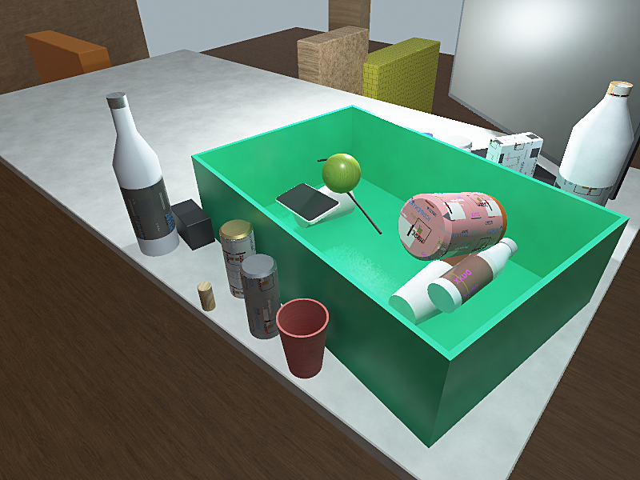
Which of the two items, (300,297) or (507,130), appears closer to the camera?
(300,297)

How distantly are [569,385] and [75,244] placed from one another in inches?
91.34

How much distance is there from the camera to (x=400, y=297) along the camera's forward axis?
0.664 m

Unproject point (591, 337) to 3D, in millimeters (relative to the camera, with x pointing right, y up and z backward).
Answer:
(1068, -382, -1756)

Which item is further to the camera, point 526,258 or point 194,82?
point 194,82

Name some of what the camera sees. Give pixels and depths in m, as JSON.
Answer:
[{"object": "monitor", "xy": [546, 67], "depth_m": 0.914}, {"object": "can", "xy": [261, 294], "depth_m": 0.631}, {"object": "phone", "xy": [307, 203], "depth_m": 0.847}, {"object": "bottle", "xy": [142, 183], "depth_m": 0.771}]

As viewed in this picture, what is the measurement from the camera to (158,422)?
1503 millimetres

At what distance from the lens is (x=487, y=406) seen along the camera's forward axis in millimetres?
595

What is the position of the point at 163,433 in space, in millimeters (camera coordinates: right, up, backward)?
(-515, -636, -1470)

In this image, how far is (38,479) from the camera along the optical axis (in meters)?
1.358

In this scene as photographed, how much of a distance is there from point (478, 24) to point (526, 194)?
0.573m

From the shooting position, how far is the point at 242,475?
1.356m

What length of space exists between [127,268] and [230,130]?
1137 mm

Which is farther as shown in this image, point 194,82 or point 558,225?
point 194,82

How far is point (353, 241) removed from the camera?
0.886 metres

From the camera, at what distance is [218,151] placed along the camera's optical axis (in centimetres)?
85.3

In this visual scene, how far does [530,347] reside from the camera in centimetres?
63.6

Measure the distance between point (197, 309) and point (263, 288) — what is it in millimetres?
187
